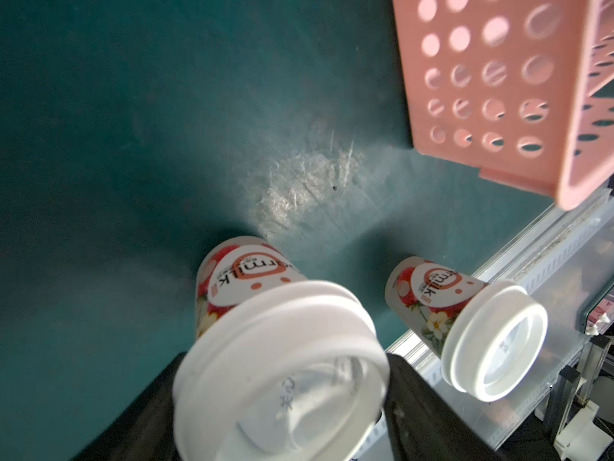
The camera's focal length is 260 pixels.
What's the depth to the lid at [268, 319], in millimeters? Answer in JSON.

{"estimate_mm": 68}

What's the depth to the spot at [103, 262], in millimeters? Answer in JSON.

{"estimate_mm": 112}

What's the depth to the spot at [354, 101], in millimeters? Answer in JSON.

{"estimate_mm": 144}

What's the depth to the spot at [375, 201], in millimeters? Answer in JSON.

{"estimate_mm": 177}

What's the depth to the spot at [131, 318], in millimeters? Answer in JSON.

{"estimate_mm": 126}

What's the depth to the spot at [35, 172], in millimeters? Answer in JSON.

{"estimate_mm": 90}

